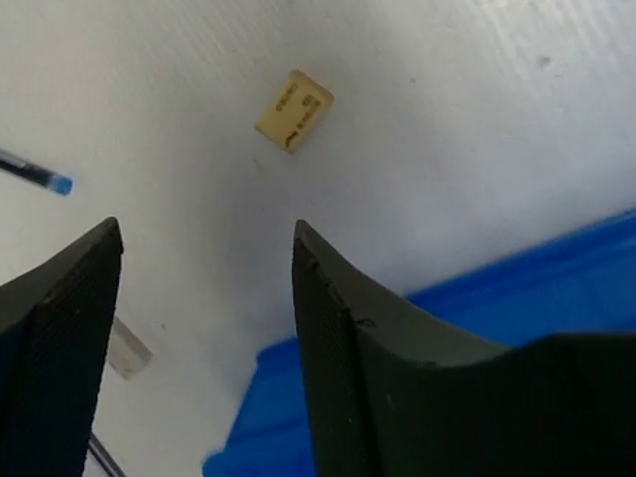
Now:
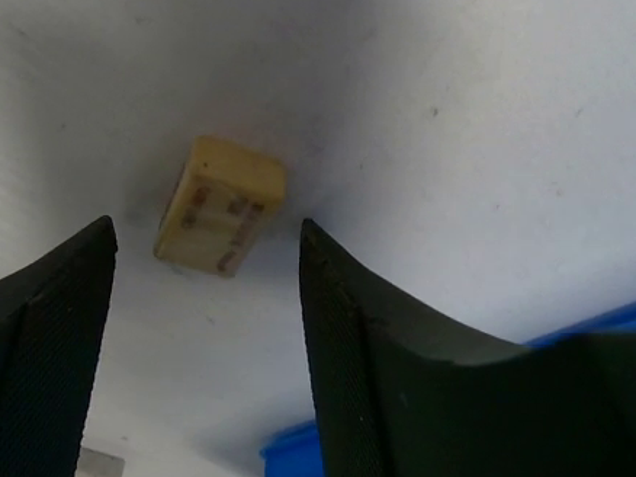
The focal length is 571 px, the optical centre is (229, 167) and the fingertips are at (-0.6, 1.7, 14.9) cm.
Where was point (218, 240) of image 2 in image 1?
[291, 122]
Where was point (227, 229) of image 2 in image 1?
[299, 113]
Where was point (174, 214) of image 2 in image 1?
[272, 104]
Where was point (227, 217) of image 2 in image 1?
[301, 106]
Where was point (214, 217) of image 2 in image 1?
[294, 105]
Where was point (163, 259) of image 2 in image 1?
[258, 130]
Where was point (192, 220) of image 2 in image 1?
[283, 105]
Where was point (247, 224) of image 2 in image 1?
[310, 113]
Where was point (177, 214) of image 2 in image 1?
[274, 103]
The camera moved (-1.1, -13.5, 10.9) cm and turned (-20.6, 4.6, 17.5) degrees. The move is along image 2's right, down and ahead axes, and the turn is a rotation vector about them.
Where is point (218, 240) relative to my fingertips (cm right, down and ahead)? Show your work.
Same point in image 1: (291, 122)
Lens distortion: small
With the camera's turn undone = (291, 122) rotated by (20.6, -4.6, -17.5) degrees = (198, -108)
Parallax in y = -108 − 240 = -348 px
Pixels from centre = -108 − 167 = -275 px
Depth = (focal length × move down − pixels from centre × move ahead) / parallax = (571 × (-13.5) − (-275) × 10.9) / (-348) = (-7708.5 − (-2997.5)) / (-348) = -4711 / (-348) = 13.5 cm
Right of the camera = (x − centre x) × depth / focal length = (218 − 229) × 13.5 / 571 = -0.3 cm
Down from the camera = (y − centre y) × depth / focal length = (240 − 167) × 13.5 / 571 = 1.7 cm
From the fingertips = (right, down, depth) − fingertips = (-0.3, 1.7, 13.5) − (-0.6, 1.7, 14.9) = (0.3, 0.0, -1.4) cm
Would closing now pinch that exact spot? maybe
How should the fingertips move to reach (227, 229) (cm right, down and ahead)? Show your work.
Same point in image 1: (299, 113)
Lens distortion: small
With the camera's turn undone = (299, 113) rotated by (20.6, -4.6, -17.5) degrees = (203, -121)
Parallax in y = -121 − 229 = -350 px
Pixels from centre = -121 − 167 = -288 px
Depth = (focal length × move down − pixels from centre × move ahead) / parallax = (571 × (-13.5) − (-288) × 10.9) / (-350) = (-7708.5 − (-3139.2)) / (-350) = -4569.3 / (-350) = 13.1 cm
Right of the camera = (x − centre x) × depth / focal length = (227 − 229) × 13.1 / 571 = 0.0 cm
Down from the camera = (y − centre y) × depth / focal length = (229 − 167) × 13.1 / 571 = 1.4 cm
From the fingertips = (right, down, depth) − fingertips = (0.0, 1.4, 13.1) − (-0.6, 1.7, 14.9) = (0.6, -0.3, -1.8) cm
Would closing now pinch that exact spot? maybe
